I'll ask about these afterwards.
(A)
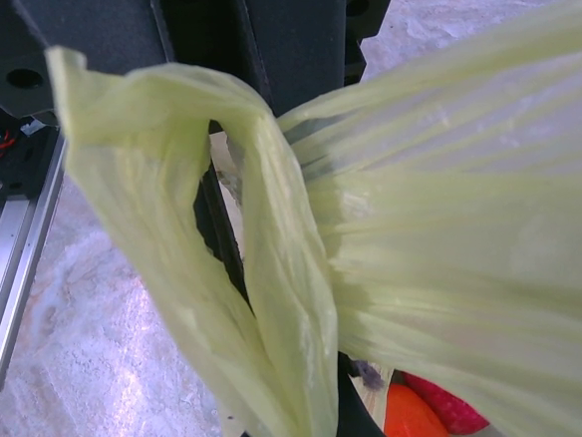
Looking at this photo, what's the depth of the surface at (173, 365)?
roughly 292 millimeters

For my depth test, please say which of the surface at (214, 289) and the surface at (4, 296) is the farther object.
the surface at (4, 296)

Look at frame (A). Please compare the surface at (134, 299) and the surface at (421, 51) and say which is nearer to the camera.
the surface at (134, 299)

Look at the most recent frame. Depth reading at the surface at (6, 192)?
roughly 359 millimeters

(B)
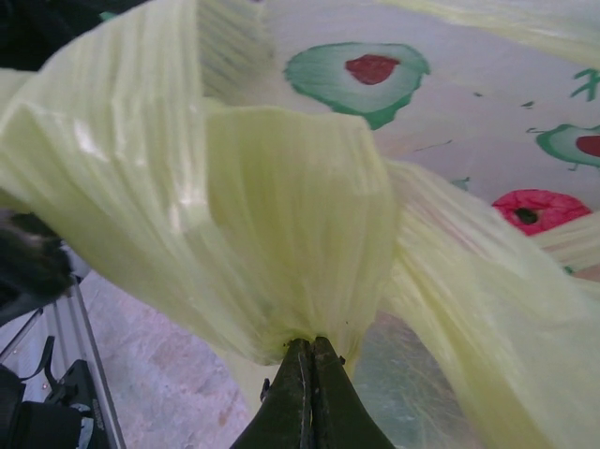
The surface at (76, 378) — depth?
roughly 433 millimeters

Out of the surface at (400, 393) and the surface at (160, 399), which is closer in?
the surface at (400, 393)

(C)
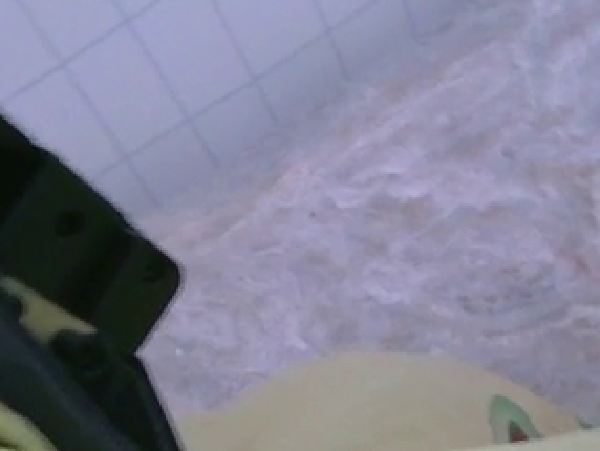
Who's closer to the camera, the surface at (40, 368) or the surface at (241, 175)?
the surface at (40, 368)

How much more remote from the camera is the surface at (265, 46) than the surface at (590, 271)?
roughly 301 millimeters

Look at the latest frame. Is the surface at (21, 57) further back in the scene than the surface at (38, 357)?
yes

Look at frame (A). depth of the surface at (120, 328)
roughly 306 millimeters

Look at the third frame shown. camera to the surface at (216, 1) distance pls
roughly 741 millimeters

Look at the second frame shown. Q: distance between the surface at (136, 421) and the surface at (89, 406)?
roughly 78 millimeters

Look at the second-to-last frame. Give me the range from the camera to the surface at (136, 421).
roughly 354 millimeters

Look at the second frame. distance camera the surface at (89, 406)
roughly 392 millimeters

